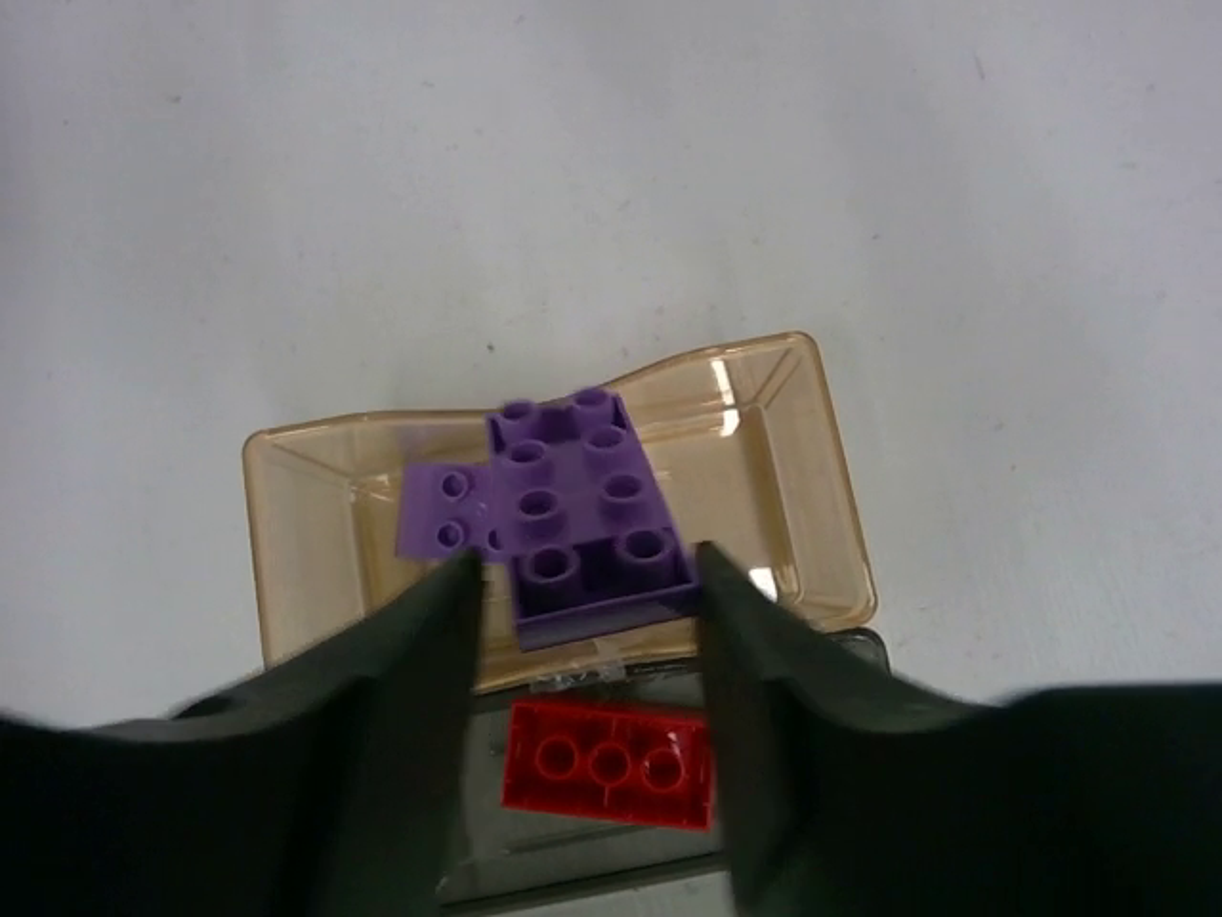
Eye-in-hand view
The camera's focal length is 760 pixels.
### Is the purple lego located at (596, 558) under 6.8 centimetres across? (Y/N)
Y.

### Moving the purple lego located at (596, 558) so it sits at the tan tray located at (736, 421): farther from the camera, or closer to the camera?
farther

